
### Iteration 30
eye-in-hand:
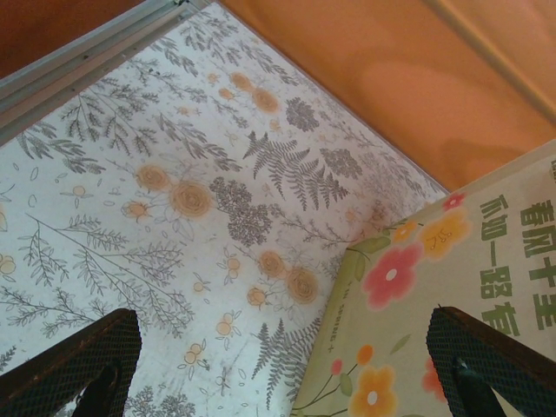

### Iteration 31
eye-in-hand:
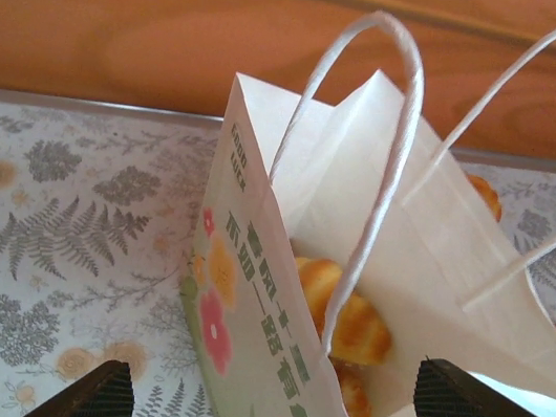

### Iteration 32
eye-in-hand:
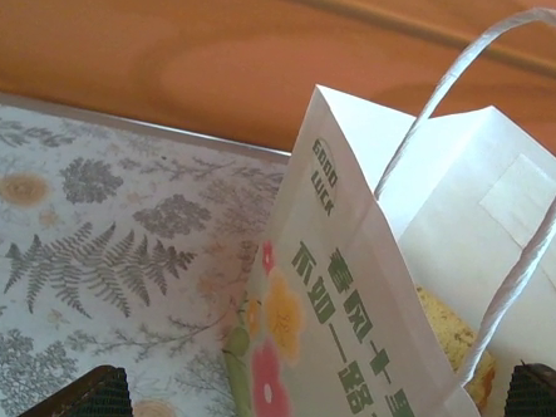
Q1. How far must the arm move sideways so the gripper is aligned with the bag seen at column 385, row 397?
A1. Should be 1.1 inches right.

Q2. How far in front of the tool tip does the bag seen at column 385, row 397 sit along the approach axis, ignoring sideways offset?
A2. 2.8 inches forward.

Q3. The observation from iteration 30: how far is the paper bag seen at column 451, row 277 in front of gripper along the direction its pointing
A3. The paper bag seen at column 451, row 277 is 4.7 inches ahead.

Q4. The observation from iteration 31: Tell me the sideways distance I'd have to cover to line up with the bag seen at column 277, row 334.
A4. Best guess: 0.1 inches right.

